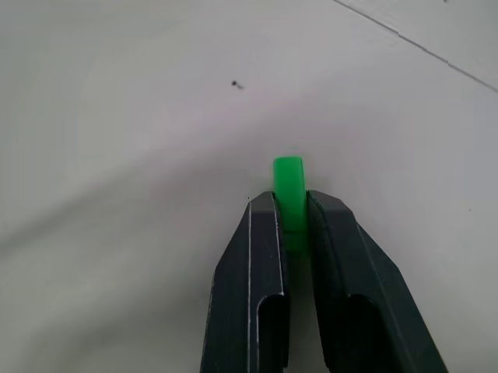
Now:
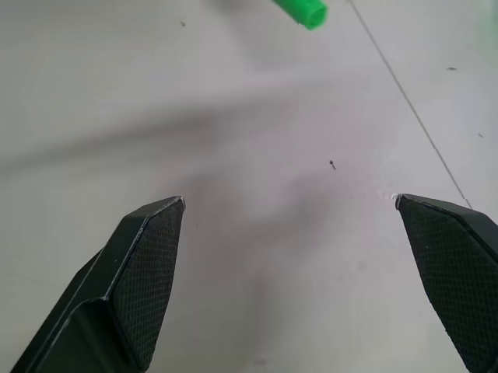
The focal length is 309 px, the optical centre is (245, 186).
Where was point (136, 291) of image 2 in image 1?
on the gripper
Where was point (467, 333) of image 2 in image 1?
on the gripper
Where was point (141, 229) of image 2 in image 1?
on the gripper
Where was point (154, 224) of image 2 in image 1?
on the gripper
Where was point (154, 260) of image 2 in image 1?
on the gripper
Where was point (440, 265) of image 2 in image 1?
on the gripper
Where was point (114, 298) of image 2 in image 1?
on the gripper
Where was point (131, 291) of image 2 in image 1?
on the gripper
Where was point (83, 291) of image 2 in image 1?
on the gripper
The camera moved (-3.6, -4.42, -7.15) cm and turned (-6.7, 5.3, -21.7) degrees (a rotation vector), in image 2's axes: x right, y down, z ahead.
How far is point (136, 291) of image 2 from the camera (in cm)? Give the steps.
Match in image 1: it moves with the camera, so can't triangulate
Depth ≈ 6.6 cm
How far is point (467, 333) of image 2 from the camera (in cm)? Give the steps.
Match in image 1: it moves with the camera, so can't triangulate
Depth ≈ 6.9 cm
